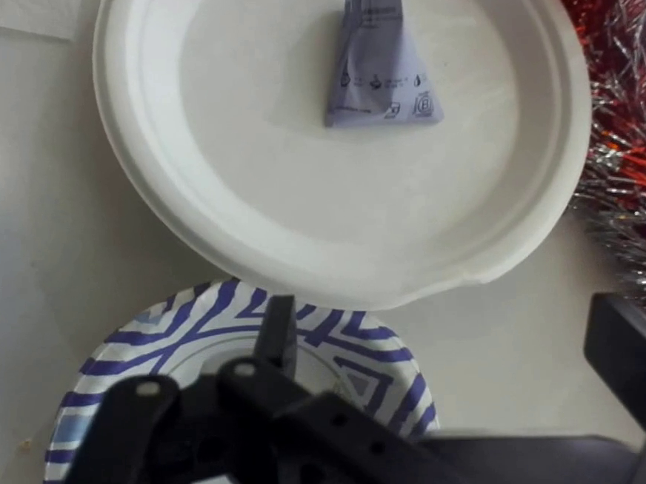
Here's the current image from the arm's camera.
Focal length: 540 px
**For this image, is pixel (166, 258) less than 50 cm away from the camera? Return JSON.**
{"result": true}

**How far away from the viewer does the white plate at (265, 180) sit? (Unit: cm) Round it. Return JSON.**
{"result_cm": 24}

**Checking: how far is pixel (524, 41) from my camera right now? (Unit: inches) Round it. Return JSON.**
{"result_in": 10}

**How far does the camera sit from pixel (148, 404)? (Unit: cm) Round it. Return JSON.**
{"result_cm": 10}

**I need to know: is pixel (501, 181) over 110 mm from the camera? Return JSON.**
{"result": true}

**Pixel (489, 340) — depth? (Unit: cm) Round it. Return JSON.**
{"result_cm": 26}

